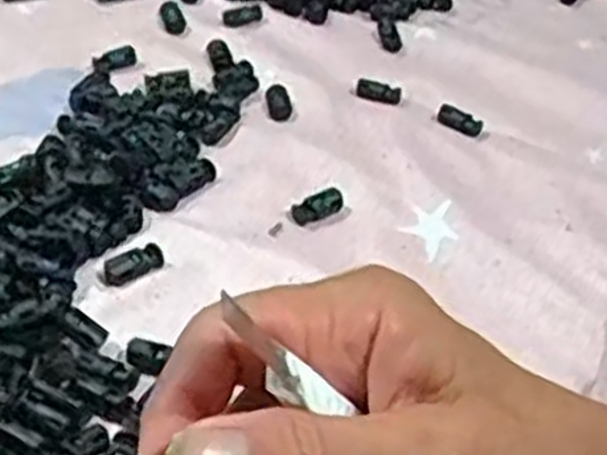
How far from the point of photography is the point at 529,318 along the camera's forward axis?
42.9 cm

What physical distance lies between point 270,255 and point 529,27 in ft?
0.977

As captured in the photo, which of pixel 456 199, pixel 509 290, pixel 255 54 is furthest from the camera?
pixel 255 54

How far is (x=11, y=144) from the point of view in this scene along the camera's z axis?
0.535 meters

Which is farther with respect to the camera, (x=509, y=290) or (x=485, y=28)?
(x=485, y=28)

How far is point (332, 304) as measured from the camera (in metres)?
0.237

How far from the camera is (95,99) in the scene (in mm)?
558

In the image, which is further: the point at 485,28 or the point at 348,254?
the point at 485,28

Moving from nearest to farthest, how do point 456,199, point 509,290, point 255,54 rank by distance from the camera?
point 509,290 < point 456,199 < point 255,54

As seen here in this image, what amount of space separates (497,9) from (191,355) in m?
0.508

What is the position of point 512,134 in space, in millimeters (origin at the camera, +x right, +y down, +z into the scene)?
(122, -54, 549)

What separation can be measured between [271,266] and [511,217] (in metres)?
0.129

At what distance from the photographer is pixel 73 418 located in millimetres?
375

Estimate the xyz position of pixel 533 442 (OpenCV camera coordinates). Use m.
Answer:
(0.057, 0.053, 0.227)

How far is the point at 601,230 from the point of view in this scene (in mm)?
474

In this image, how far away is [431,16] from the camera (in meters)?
0.654

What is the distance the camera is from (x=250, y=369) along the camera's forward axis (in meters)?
0.227

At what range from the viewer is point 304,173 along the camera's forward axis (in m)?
0.511

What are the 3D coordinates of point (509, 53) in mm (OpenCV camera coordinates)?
(136, -114, 625)

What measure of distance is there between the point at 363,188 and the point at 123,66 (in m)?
0.181

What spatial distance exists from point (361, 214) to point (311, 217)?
2.7cm
